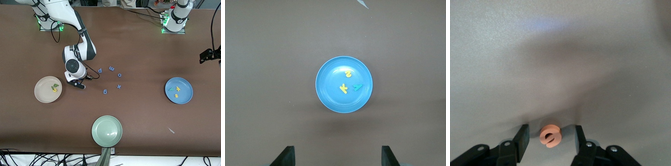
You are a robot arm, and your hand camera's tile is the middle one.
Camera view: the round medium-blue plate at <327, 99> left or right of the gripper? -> Left
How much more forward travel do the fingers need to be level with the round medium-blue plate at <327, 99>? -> About 14.3 in
